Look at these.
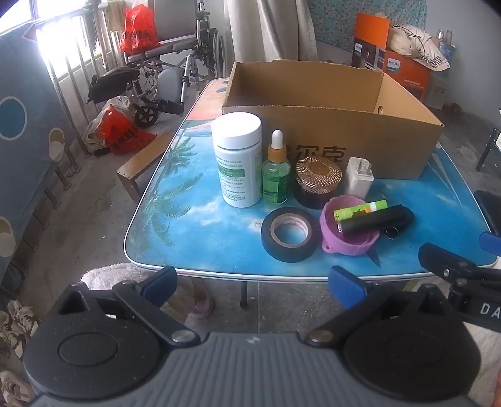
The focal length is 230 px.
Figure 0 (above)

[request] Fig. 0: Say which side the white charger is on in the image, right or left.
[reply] Right.
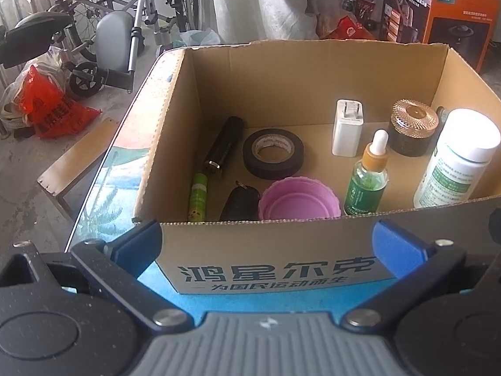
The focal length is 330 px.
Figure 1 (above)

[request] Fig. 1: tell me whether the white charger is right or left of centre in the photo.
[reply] Right.
